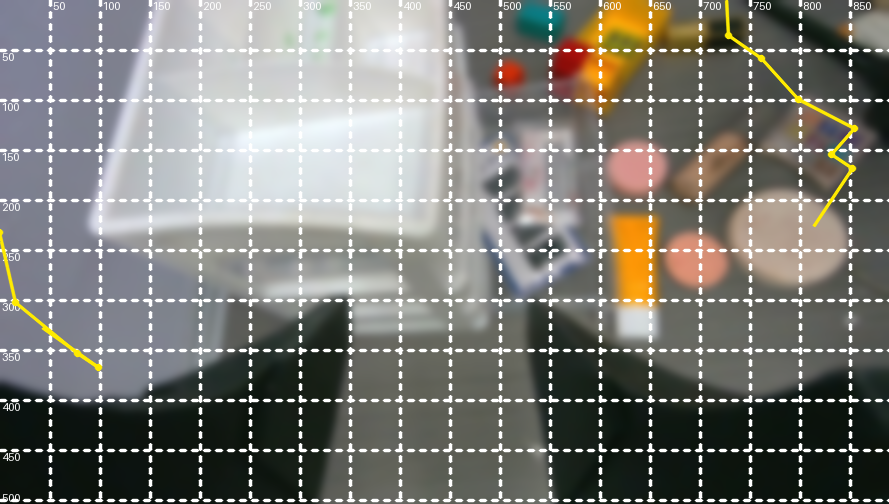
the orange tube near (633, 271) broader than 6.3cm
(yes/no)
No.
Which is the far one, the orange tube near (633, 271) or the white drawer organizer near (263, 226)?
orange tube
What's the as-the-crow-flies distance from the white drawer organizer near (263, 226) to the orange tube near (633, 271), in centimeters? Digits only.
31.9
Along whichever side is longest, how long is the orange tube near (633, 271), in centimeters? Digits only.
11.6
